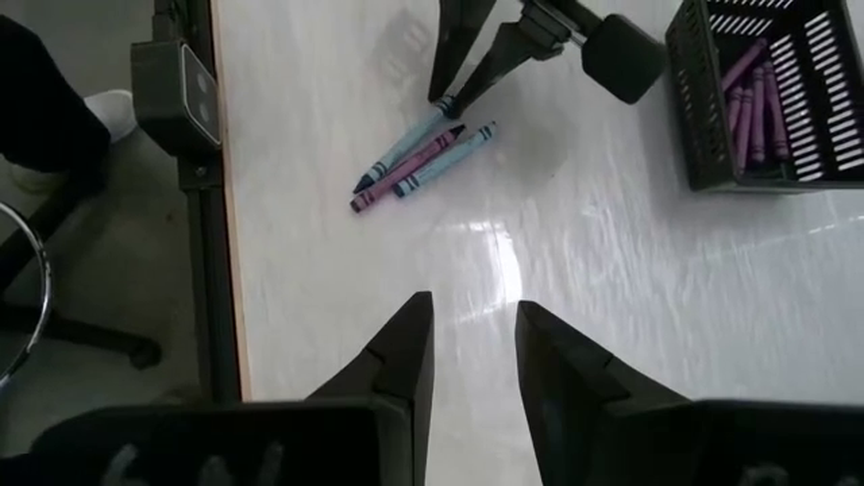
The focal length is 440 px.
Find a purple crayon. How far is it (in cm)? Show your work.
Position in the image: (365, 200)
Edge pixels: (352, 208), (465, 127)
Apparent span = sqrt((465 - 352)^2 + (208 - 127)^2) = 139 px
Real span ≈ 9.2 cm
Depth = focal length * real span / apparent span = 440 * 9.2 / 139 = 29.1 cm
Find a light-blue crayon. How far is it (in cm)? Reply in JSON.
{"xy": [451, 157], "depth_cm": 28.1}
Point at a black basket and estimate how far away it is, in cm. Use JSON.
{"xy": [807, 56], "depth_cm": 31.3}
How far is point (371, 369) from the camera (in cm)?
6.9
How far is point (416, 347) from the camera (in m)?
0.077
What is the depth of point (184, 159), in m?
0.254
